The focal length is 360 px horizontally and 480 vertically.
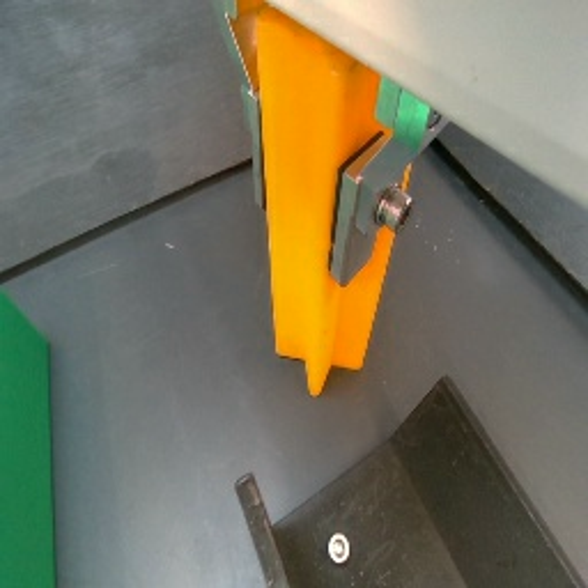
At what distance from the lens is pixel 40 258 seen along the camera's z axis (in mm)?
273

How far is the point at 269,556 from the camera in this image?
118mm

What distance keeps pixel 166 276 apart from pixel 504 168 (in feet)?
0.834

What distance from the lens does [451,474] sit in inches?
6.59

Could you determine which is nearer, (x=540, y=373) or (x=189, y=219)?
(x=540, y=373)

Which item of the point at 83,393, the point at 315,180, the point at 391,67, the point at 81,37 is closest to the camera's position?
the point at 391,67

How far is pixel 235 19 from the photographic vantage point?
0.114 meters

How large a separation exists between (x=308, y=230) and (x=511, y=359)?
15.5 cm

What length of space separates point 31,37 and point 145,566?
276 millimetres

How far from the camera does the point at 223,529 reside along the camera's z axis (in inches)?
7.23

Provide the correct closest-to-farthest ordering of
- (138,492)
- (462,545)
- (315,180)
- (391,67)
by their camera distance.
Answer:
(391,67) → (315,180) → (462,545) → (138,492)

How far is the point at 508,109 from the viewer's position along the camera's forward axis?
0.204 ft

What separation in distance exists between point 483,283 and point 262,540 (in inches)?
7.84

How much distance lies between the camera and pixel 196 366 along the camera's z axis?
0.228m

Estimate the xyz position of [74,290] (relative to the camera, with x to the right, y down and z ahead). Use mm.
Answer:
(-156, -3, 263)

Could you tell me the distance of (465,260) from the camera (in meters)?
0.252

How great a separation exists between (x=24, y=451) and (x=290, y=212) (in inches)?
6.55

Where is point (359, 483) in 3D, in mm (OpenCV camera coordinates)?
(37, 72, 183)

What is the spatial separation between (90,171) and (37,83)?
2.18 inches

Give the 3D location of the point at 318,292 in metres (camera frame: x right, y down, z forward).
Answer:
(0.013, -0.001, 0.156)

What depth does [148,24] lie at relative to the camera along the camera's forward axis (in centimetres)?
27.4

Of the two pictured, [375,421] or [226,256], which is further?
[226,256]

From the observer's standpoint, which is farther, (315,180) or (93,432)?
(93,432)
